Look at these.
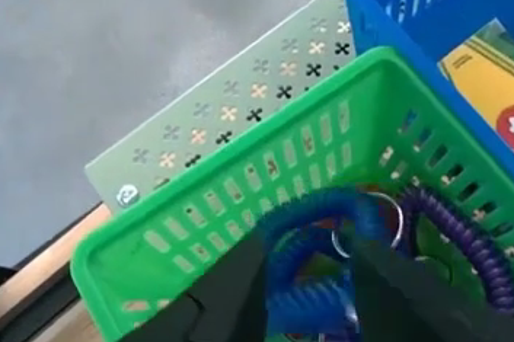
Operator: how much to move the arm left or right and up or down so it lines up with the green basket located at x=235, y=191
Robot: Slide 0.8 inches to the left and 0.1 inches up.
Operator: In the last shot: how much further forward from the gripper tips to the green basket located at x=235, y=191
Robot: Roughly 1.5 inches.
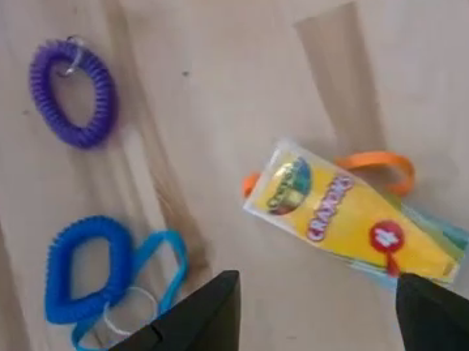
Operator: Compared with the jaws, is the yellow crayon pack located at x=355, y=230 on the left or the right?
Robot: Should be right.
